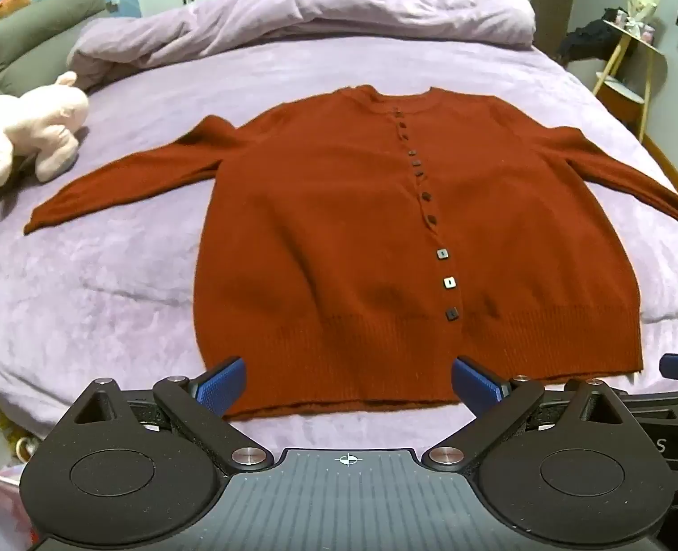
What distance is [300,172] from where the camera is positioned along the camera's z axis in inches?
14.16

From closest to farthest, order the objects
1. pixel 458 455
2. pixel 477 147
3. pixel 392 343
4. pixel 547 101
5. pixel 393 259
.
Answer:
pixel 458 455
pixel 392 343
pixel 393 259
pixel 477 147
pixel 547 101

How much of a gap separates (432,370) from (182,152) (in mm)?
434

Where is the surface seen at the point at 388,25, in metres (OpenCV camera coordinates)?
(0.134, -0.699, 0.737)

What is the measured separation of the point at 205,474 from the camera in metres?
0.054

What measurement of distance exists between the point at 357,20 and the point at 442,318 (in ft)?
2.900

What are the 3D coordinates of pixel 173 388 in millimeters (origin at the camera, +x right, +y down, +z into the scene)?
(-48, 33, 85)

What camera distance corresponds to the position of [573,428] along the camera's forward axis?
6.0 cm

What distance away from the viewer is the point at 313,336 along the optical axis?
263mm

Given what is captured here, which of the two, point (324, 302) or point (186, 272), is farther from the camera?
point (186, 272)

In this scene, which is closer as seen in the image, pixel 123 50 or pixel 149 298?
pixel 149 298

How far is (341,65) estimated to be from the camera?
61.5cm

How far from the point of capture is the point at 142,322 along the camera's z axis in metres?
0.286

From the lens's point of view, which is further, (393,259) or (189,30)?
(189,30)

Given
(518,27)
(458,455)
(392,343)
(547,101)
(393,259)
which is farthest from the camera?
(518,27)

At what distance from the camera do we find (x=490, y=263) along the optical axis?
0.286 metres

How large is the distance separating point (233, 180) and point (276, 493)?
0.361m

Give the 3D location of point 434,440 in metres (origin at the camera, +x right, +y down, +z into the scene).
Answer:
(0.071, 0.123, 0.221)

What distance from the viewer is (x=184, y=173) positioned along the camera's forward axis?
1.284ft

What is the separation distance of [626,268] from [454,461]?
358 mm

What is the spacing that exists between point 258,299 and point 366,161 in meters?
0.204

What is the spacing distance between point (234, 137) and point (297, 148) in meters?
0.101

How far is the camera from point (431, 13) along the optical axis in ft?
2.339
